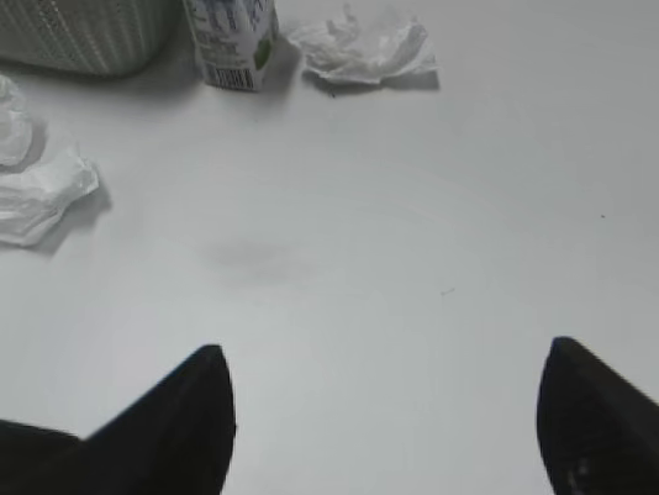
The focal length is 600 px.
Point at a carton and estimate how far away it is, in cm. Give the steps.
Position in the image: (226, 41)
Edges: (193, 41), (274, 41)
Span in the image = 274 - 193 = 81 px
Actual span ≈ 5.8 cm
Depth = focal length · actual span / span in the image = 600 · 5.8 / 81 = 43.0 cm
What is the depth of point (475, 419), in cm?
32.4
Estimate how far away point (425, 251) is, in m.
0.374
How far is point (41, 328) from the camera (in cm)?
33.4
